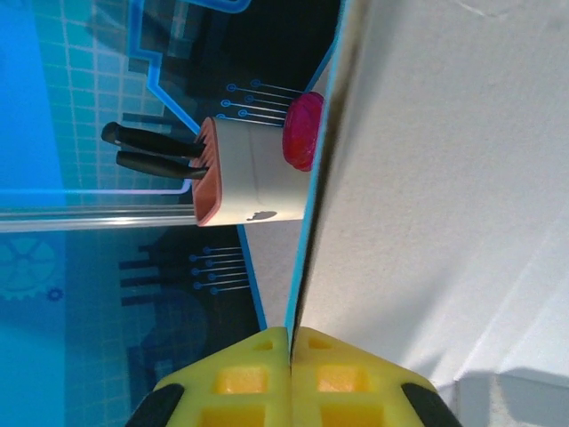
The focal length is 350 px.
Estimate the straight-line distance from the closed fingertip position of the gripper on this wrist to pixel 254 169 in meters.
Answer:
0.38

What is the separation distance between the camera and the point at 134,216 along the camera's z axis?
2.750ft

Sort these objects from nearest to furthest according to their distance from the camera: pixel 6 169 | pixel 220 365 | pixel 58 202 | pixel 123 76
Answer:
pixel 220 365 → pixel 123 76 → pixel 6 169 → pixel 58 202

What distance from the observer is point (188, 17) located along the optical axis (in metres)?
0.48

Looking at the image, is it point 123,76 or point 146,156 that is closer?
point 146,156

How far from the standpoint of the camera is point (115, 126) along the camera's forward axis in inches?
16.77

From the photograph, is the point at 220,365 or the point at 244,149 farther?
the point at 244,149

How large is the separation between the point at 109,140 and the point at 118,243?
454mm

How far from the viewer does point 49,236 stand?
0.77 metres

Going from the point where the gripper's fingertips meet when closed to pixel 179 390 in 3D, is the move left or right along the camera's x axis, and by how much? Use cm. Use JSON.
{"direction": "left", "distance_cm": 2.0}

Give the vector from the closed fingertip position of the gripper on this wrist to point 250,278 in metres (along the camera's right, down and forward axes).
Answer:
(-0.093, 0.125, 0.809)

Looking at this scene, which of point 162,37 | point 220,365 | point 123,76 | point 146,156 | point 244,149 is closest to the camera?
point 220,365

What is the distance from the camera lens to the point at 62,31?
0.46 meters

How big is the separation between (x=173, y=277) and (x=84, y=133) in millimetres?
377

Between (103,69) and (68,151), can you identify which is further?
(68,151)

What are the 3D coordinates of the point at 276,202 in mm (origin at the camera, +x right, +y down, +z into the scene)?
(-12, -20, 483)

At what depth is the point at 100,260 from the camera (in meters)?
0.78

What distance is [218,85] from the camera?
59.9 cm

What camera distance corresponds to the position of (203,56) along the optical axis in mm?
542

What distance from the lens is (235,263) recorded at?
3.022 ft

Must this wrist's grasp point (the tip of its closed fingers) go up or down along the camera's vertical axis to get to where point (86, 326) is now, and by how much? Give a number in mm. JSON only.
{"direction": "down", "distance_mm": 192}

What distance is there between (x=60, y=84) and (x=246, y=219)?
0.35m

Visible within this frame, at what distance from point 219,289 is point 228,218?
1.406 feet

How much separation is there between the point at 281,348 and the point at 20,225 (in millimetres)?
870

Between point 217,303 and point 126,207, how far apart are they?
320 millimetres

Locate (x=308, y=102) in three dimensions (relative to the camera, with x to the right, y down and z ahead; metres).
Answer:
(0.028, -0.138, 0.419)

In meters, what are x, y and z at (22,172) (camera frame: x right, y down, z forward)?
(-0.502, -0.086, 0.656)
